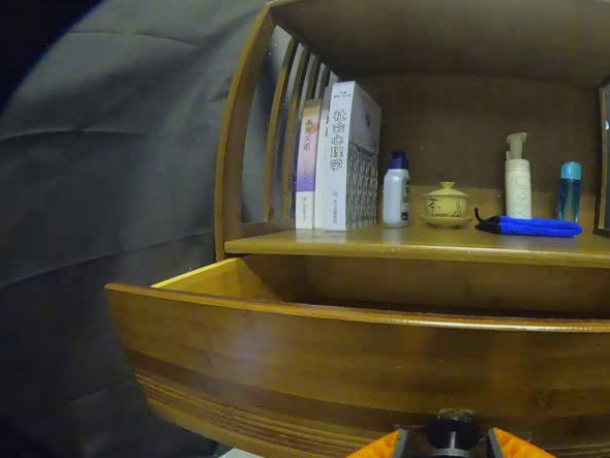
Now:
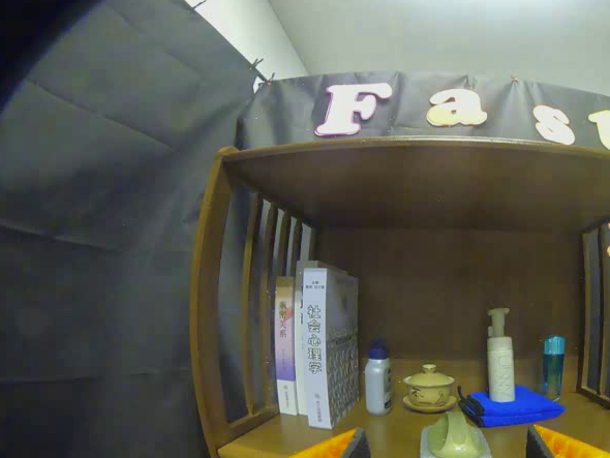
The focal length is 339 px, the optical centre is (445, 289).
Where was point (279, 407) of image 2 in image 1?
[296, 221]
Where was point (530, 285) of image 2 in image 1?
[549, 129]
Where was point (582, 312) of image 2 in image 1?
[599, 159]
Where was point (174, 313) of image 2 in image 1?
[196, 183]
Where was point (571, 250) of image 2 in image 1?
[587, 103]
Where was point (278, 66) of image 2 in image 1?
out of view
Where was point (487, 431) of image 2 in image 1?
[504, 236]
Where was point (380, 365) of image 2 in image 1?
[399, 174]
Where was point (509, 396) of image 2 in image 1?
[525, 215]
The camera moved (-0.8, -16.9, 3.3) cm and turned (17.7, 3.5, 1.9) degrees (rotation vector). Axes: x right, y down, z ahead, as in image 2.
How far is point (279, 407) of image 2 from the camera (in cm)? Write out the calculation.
In image 1: (296, 221)
Lens distortion: too large to triangulate
Depth by eye ≈ 45.2 cm
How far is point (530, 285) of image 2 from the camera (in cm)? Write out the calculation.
In image 1: (549, 129)
Lens distortion: too large to triangulate
Depth by eye ≈ 65.6 cm
